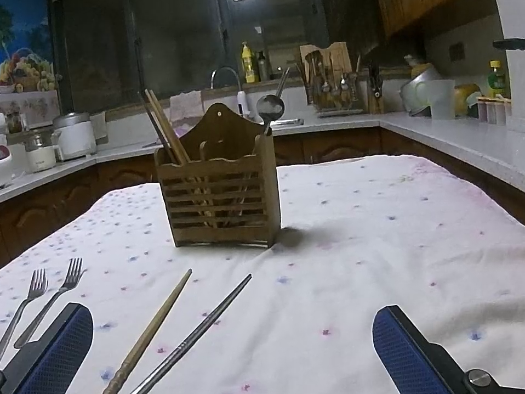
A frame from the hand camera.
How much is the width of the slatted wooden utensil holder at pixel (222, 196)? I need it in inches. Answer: 6 inches.
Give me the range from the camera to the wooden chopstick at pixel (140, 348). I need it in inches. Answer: 10 inches.
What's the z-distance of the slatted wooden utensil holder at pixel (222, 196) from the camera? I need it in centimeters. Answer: 42 centimeters.
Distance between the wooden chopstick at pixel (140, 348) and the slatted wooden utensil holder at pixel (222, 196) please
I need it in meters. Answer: 0.22 meters.
